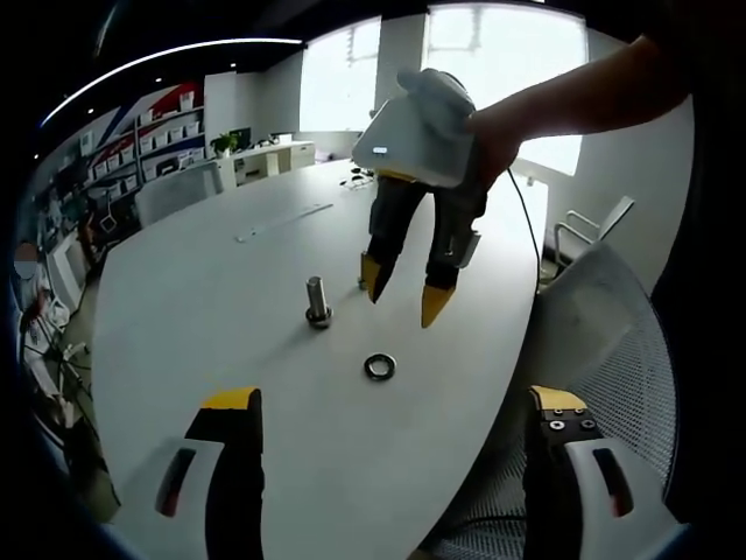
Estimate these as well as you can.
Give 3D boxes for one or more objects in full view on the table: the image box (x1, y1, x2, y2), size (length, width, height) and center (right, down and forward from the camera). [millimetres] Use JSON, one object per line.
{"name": "metal bolt", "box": [305, 276, 332, 329], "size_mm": [31, 18, 67], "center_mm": [-70, 32, 299]}

